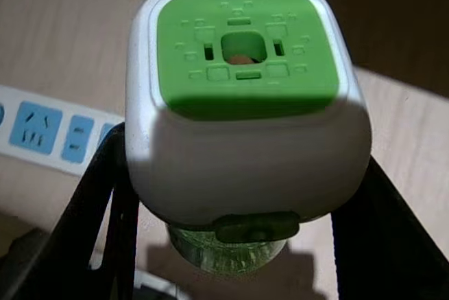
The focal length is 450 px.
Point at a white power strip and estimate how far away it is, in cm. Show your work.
Pixel: (39, 129)
Opposite edges: (24, 159), (42, 96)
Size in pixels = sqrt((42 - 24)^2 + (159 - 96)^2) = 66 px
Physical size: about 5.3 cm
Depth = focal length * physical size / size in pixels = 450 * 5.3 / 66 = 36.1 cm
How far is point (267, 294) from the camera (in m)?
0.318
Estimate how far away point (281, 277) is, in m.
0.319
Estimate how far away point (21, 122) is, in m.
0.355
